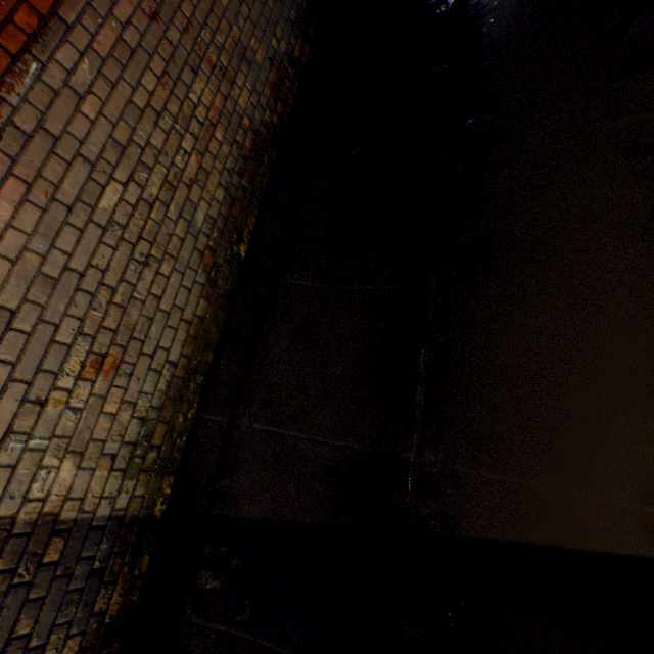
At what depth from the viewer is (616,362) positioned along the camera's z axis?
6.03 ft

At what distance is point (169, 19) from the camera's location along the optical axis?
231 centimetres

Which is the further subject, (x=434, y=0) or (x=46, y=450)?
(x=434, y=0)

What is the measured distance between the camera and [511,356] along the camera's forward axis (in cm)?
213

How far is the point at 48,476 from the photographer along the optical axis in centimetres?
172

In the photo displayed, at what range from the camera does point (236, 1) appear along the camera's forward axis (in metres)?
2.84

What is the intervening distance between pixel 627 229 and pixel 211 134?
3.01 metres

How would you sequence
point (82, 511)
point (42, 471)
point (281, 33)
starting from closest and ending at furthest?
point (42, 471)
point (82, 511)
point (281, 33)

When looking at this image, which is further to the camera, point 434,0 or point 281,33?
point 434,0

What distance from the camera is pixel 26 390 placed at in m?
1.65

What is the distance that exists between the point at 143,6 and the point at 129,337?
7.18ft

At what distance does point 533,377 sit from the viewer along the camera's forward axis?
2020mm

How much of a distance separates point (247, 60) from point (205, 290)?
216 cm

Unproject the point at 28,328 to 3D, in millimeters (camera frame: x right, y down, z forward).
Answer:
(-1516, 8, 1658)

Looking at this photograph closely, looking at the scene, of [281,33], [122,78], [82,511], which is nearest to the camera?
[82,511]

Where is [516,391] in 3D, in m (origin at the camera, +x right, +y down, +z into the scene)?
(1.18, 0.40, 2.04)

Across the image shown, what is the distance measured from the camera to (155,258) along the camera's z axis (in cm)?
222

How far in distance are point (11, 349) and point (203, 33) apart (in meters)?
2.66

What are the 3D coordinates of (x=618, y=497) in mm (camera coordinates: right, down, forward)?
(1462, 853, 1639)

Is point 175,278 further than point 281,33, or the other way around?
point 281,33

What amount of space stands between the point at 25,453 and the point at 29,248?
1033mm

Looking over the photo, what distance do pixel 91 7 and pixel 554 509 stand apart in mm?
3841

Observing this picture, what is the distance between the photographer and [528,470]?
6.12 feet
